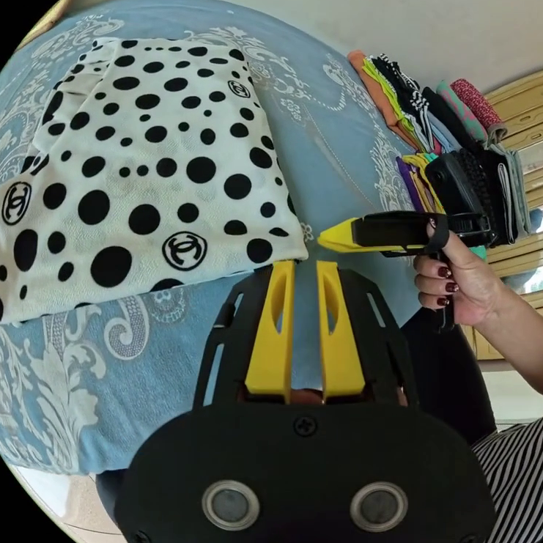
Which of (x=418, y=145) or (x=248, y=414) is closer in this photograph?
(x=248, y=414)

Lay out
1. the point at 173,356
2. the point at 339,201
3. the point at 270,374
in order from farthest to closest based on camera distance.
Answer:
the point at 339,201
the point at 173,356
the point at 270,374

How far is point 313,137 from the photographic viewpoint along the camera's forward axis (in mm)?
317

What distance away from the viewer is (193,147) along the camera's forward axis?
0.18 metres

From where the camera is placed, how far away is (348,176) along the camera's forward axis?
1.097 ft

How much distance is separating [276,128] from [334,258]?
225 mm

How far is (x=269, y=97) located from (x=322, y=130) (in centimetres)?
12.2

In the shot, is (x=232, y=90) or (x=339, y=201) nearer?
(x=232, y=90)

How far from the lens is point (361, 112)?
465 millimetres

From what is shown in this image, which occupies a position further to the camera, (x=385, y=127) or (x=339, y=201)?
(x=385, y=127)

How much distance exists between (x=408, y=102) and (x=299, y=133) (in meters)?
0.56

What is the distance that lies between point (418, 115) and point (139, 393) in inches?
36.78

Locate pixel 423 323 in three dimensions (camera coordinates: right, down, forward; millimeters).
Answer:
(333, 119, 364)

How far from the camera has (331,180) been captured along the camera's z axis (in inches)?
12.14

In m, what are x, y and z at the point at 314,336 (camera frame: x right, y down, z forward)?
(0.049, 0.077, 0.231)

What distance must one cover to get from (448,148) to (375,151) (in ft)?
2.69

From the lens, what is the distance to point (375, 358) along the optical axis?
65mm

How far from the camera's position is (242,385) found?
66 mm

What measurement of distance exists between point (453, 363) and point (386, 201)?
0.40 meters

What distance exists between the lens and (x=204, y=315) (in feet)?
0.64

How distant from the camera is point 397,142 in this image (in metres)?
0.54

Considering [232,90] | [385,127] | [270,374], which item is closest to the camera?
[270,374]

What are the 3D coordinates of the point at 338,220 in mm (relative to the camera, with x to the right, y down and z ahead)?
(98, -76, 290)
